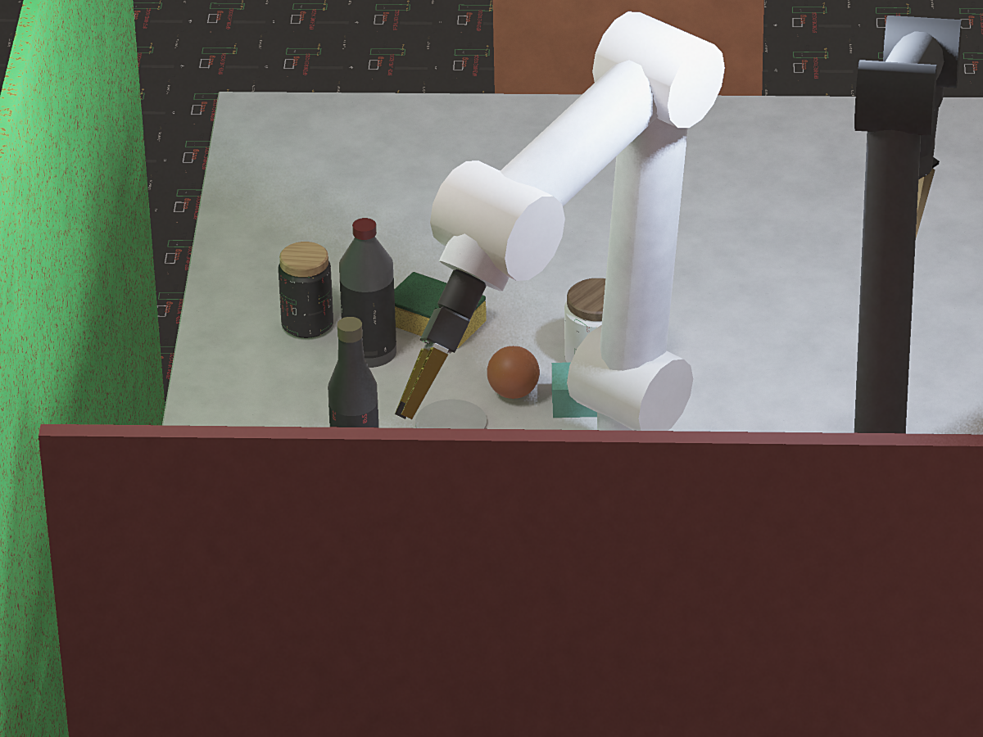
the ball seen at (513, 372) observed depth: 17.9 feet
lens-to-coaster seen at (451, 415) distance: 18.0 feet
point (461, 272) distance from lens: 16.2 feet
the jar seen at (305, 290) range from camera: 18.3 feet
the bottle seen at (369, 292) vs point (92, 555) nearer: point (92, 555)
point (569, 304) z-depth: 18.1 feet
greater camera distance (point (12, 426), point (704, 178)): point (704, 178)
